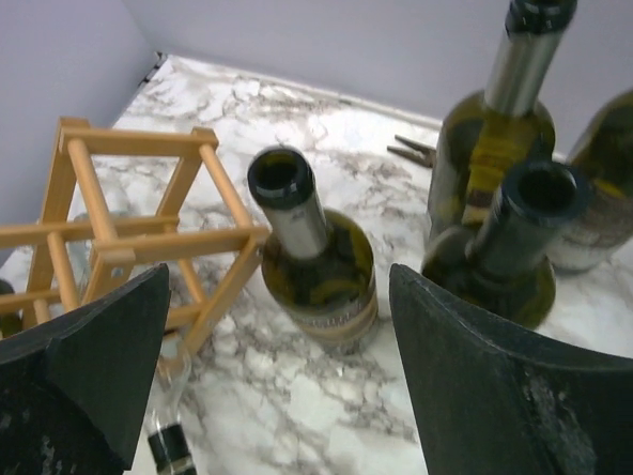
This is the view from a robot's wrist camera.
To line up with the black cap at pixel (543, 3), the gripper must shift right.
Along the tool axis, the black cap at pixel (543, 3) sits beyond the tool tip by 118 millimetres.
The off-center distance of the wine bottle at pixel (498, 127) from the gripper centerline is 134 millimetres right.
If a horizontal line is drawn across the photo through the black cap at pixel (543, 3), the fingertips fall below it.
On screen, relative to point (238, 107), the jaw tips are lower.
